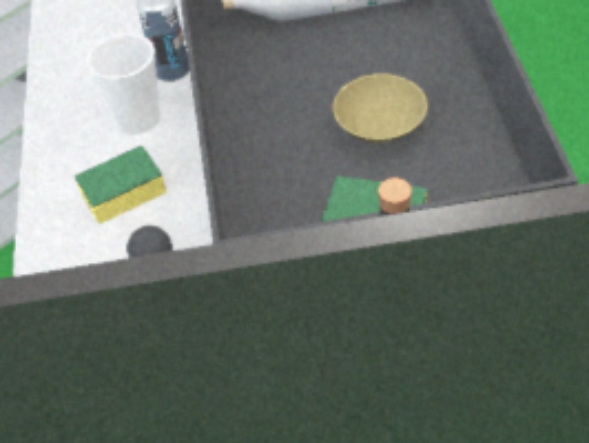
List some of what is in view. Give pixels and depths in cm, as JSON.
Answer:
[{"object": "can", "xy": [162, 32], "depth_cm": 132.0}, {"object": "cup", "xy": [127, 91], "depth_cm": 125.8}, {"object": "sponge", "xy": [120, 184], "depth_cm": 121.9}]

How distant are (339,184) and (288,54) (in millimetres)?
298

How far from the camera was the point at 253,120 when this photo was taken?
1.324m

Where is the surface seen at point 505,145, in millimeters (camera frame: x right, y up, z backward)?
(273, 99, -1255)

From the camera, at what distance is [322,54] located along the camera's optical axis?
1.400 meters

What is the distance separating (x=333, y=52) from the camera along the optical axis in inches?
55.17

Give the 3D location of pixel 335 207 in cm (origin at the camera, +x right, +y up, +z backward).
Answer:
(4.9, 1.8, -117.0)

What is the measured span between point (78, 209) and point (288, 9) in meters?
0.425

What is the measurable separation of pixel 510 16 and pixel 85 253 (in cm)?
182.3

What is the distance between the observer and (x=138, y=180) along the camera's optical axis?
1221 mm

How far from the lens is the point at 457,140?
4.160ft

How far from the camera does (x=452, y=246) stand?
0.558 meters

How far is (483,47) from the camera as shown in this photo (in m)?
1.312

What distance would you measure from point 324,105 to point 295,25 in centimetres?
18.0

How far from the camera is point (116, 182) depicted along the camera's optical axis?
1.222 meters
